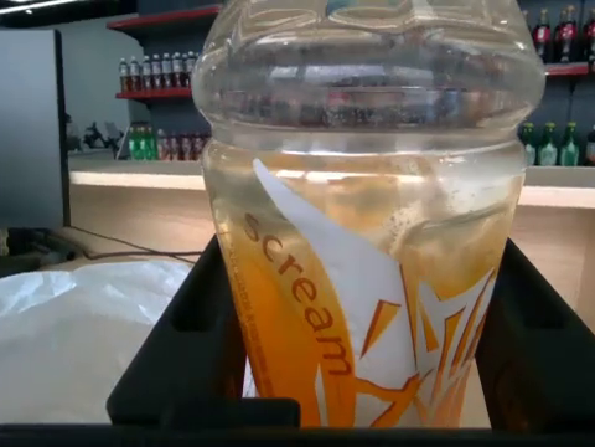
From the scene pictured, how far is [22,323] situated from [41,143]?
0.38 meters

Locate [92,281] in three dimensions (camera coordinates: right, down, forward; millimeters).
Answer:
(-164, 47, 336)

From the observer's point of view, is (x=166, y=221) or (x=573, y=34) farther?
(x=573, y=34)

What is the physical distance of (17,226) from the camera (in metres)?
0.63

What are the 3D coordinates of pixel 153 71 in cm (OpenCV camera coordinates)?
(-74.8, -79.4, 216.0)

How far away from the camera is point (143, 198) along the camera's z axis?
28.55 inches

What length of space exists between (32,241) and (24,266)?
3.69 inches

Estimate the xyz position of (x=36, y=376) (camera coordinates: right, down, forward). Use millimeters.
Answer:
(-213, 126, 345)

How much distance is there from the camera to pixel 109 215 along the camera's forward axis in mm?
773

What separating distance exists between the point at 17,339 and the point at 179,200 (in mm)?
387

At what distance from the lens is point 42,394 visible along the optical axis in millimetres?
351

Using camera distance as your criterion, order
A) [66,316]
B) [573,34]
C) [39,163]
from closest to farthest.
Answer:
1. [66,316]
2. [39,163]
3. [573,34]

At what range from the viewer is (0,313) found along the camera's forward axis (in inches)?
12.02

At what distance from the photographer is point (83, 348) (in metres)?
0.36

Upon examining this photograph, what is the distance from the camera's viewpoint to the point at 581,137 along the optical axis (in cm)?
164.6

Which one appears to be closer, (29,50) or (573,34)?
(29,50)

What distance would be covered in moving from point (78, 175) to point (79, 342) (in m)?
0.39

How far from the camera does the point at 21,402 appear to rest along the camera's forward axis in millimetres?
342

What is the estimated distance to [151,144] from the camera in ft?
6.82

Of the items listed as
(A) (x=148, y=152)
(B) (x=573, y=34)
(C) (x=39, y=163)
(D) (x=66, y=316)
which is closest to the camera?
(D) (x=66, y=316)

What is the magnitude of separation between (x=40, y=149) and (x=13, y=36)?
172 mm

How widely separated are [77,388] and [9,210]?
38.9cm

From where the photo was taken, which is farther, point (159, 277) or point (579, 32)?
point (579, 32)
